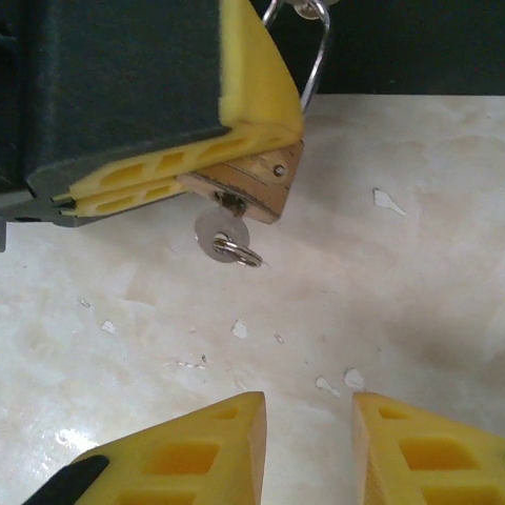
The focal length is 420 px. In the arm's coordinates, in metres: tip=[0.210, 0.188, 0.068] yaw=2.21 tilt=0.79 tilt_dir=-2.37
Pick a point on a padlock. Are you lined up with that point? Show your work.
Padlock: pixel (251, 184)
Going straight down, the gripper lands at: (330, 407)
Offset right in the image: about -0.014 m
Offset up in the image: about 0.058 m
Image right, in the arm's axes = (cos(yaw), sin(yaw)) = (cos(2.21), sin(2.21)) = (-0.597, 0.803)
Image up, in the arm's axes = (-sin(yaw), cos(yaw)) = (-0.803, -0.597)
Move = offset right * image right + offset up * image up = -0.014 * (-0.597, 0.803) + 0.058 * (-0.803, -0.597) = (-0.038, -0.046) m
Target = tip + move = (0.210, 0.188) + (-0.038, -0.046) = (0.172, 0.142) m
Distance to move = sqrt((-0.038)^2 + (-0.046)^2) = 0.060 m
Lined up (within 0.02 m)? 0.060 >= 0.02, so no
